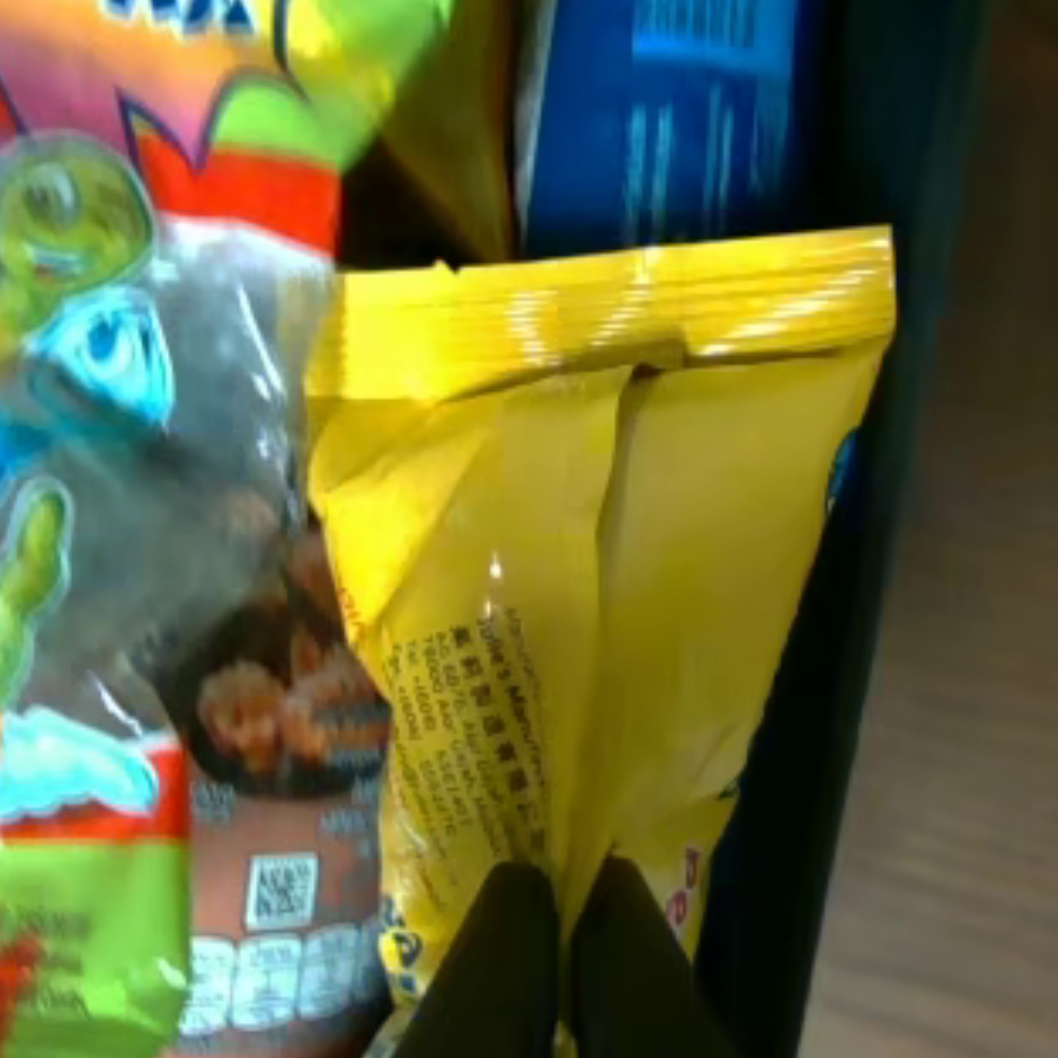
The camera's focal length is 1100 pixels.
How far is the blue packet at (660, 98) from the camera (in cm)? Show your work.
True span ≈ 3.7 cm
Opposite edges: (522, 98), (806, 98)
Apparent span = 806 − 522 = 284 px
Depth = focal length × true span / apparent span = 1100 × 3.7 / 284 = 14.3 cm
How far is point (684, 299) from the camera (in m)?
0.108
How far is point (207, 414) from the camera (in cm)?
11.4
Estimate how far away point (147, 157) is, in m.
0.112
